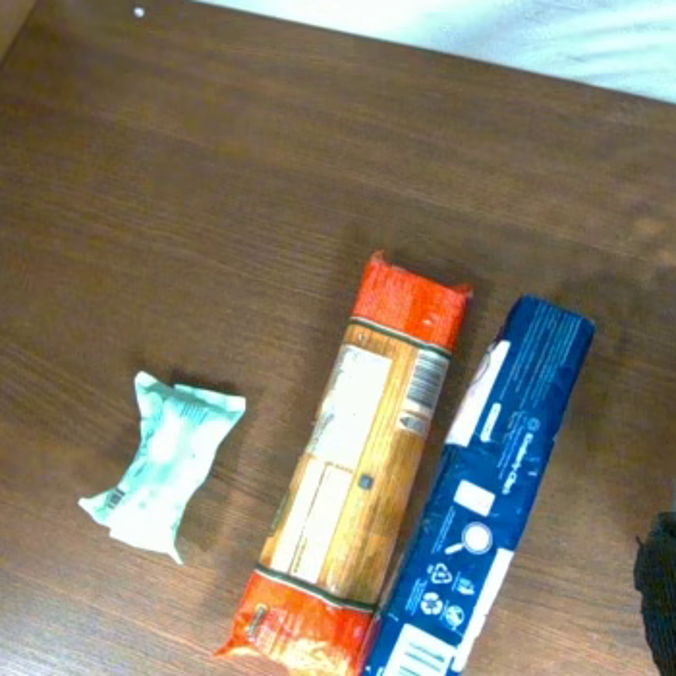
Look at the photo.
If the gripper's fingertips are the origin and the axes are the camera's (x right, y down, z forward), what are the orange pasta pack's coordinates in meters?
(-0.021, 0.145, 0.304)

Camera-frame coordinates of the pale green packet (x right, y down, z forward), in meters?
(-0.107, 0.062, 0.450)

